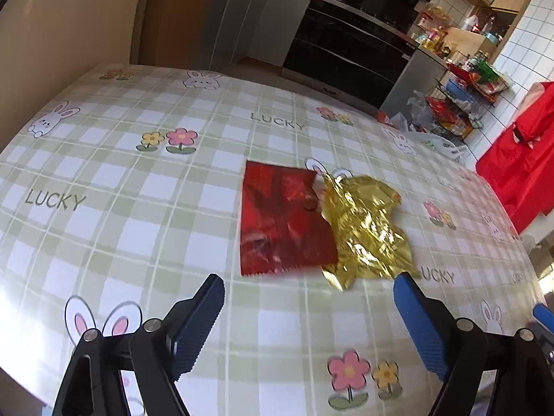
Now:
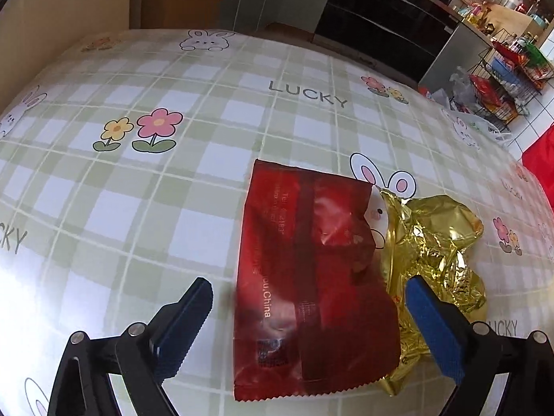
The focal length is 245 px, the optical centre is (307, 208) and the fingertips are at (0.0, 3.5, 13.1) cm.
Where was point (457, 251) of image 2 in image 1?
[379, 210]
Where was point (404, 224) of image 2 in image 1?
[338, 192]
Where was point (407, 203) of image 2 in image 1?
[340, 181]
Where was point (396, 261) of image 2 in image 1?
[335, 214]
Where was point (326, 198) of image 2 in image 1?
[289, 177]
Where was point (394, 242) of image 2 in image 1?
[332, 204]
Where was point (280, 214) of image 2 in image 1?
[264, 185]
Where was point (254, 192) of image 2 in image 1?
[247, 175]
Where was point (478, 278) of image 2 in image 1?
[403, 232]
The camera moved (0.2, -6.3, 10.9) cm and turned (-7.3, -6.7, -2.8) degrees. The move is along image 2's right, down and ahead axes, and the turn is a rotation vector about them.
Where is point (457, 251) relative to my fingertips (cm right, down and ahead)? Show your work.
In image 1: (379, 210)
Lens distortion: too large to triangulate
Depth ≈ 16.8 cm
Right of the camera ≈ 12.1 cm
Down from the camera ≈ 3.5 cm
Offset = (right, down, depth) - fingertips = (12.1, 3.5, 16.8) - (0.0, 3.5, 13.1) = (12.1, 0.0, 3.7) cm
Between the fingers? no
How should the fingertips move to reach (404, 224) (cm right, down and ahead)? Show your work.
In image 1: (338, 192)
Lens distortion: small
With the camera's turn undone = (338, 192) rotated by (7.3, 6.7, 2.8) degrees = (370, 162)
Shift in y = 162 - 224 = -62 px
Pixels from centre = 162 - 208 = -46 px
Depth = (focal length · move down - pixels from centre · move ahead) / shift = (245 · (-6.3) - (-46) · 10.9) / (-62) = (-1543.5 - (-501.4)) / (-62) = -1042.1 / (-62) = 16.8 cm
Right of the camera ≈ 7.1 cm
Down from the camera ≈ 1.2 cm
Offset = (right, down, depth) - fingertips = (7.1, 1.2, 16.8) - (0.0, 3.5, 13.1) = (7.1, -2.3, 3.7) cm
Between the fingers? no
